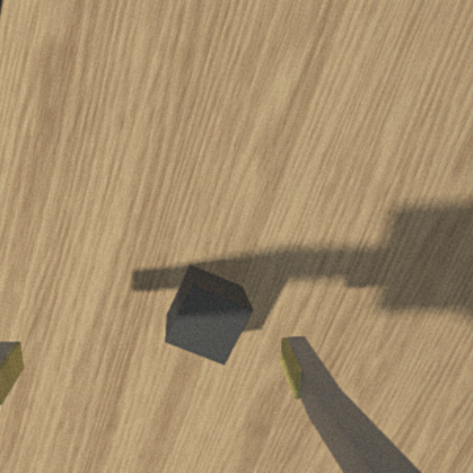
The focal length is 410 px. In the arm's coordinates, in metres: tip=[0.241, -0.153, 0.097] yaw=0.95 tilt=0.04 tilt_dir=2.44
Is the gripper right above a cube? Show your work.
Cube: at (206, 315)
Going straight down, the gripper lands at: (158, 291)
Gap right in the picture ≈ 0.022 m
Gap up in the picture ≈ 0.000 m
Picture right, in the arm's axes = (cos(yaw), sin(yaw)) = (cos(0.95), sin(0.95)) = (0.582, 0.813)
Picture up, in the arm's axes = (-sin(yaw), cos(yaw)) = (-0.813, 0.582)
Move = gap right · picture right + gap up · picture up = 0.022 · (0.582, 0.813) + 0.000 · (-0.813, 0.582) = (0.013, 0.018) m
Goal = tip + move = (0.241, -0.153) + (0.013, 0.018) = (0.254, -0.135) m
Distance to move = √(0.013² + 0.018²) = 0.022 m
Lined up (within 0.02 m)? 0.022 ≥ 0.02, so no
